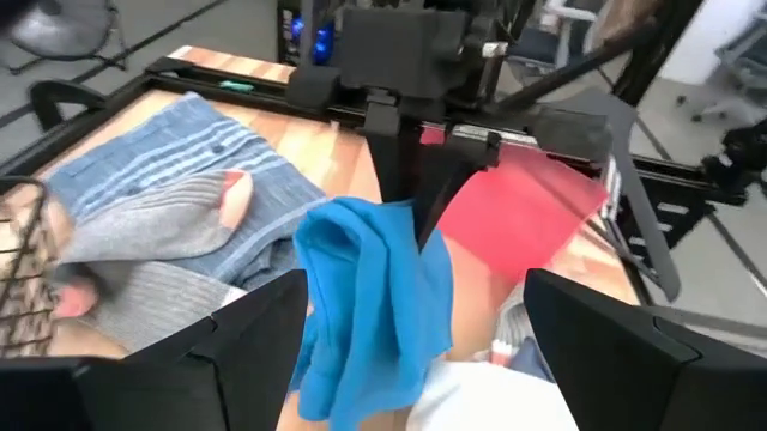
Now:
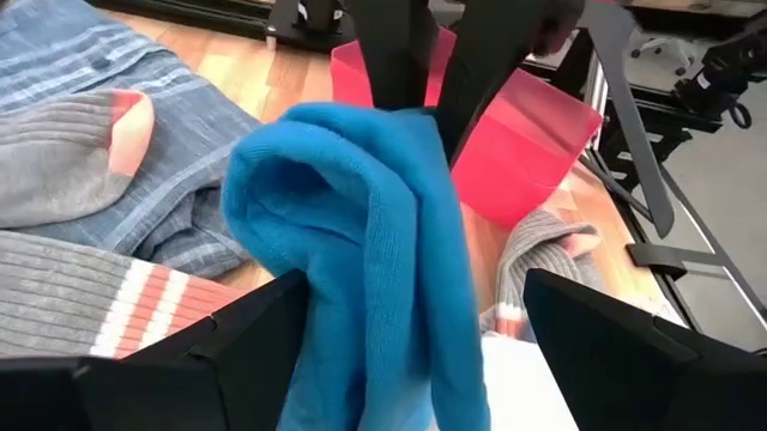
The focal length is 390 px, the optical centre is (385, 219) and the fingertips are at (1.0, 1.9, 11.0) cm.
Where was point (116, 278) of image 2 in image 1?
[220, 298]
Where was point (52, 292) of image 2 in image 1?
[181, 305]
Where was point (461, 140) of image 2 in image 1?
[430, 220]
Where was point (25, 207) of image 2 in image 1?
[168, 247]
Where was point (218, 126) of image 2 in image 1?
[292, 194]
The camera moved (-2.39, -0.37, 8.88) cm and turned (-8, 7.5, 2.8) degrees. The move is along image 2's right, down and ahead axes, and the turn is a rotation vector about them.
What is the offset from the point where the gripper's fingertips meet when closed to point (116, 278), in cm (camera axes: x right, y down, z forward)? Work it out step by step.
In image 1: (220, 298)
Lens distortion: small
Corrected for the turn = (220, 298) rotated by (8, -7.5, -2.8) degrees = (163, 255)
Shift in x = 163 - 116 = 47 px
Pixels from centre = 163 - 385 = -222 px
Depth = (focal length * move right - pixels from centre * move ahead) / shift = (390 * (-2.39) - (-222) * 8.88) / 47 = (-932.1 - (-1971.36)) / 47 = 1039.26 / 47 = 22.1 cm
Right of the camera ~ -15.4 cm
Down from the camera ~ 3.4 cm
Offset = (right, down, depth) - fingertips = (-15.4, 3.4, 22.1) - (1.0, 1.9, 11.0) = (-16.4, 1.5, 11.1) cm
Would the fingertips close on that exact spot? no
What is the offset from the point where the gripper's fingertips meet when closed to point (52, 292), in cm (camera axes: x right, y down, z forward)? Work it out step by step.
In image 1: (181, 305)
Lens distortion: small
Corrected for the turn = (181, 305) rotated by (8, -7.5, -2.8) degrees = (120, 265)
Shift in x = 120 - 52 = 68 px
Pixels from centre = 120 - 385 = -265 px
Depth = (focal length * move right - pixels from centre * move ahead) / shift = (390 * (-2.39) - (-265) * 8.88) / 68 = (-932.1 - (-2353.2)) / 68 = 1421.1 / 68 = 20.9 cm
Right of the camera ~ -18.1 cm
Down from the camera ~ 4.0 cm
Offset = (right, down, depth) - fingertips = (-18.1, 4.0, 20.9) - (1.0, 1.9, 11.0) = (-19.1, 2.1, 9.9) cm
Would the fingertips close on that exact spot? no
